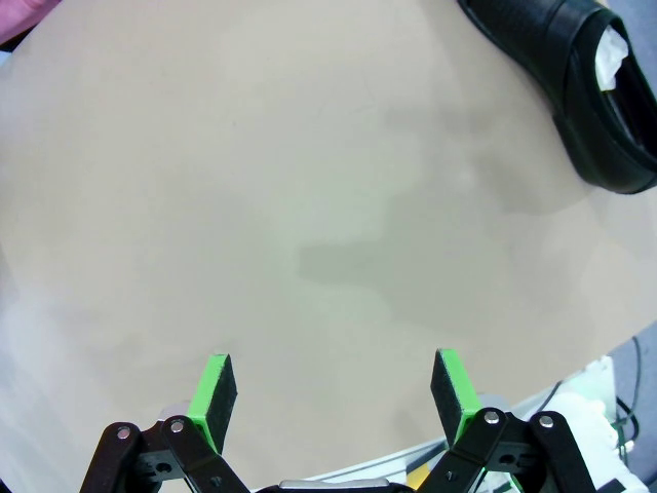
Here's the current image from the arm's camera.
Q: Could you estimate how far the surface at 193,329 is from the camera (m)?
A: ~0.323 m
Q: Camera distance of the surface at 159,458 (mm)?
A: ~83 mm
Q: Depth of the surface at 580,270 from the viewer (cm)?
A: ~28.1 cm
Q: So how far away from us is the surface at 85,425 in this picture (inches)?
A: ~14.6 in
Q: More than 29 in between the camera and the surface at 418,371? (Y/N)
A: N
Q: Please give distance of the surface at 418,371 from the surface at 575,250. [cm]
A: ~17.7 cm
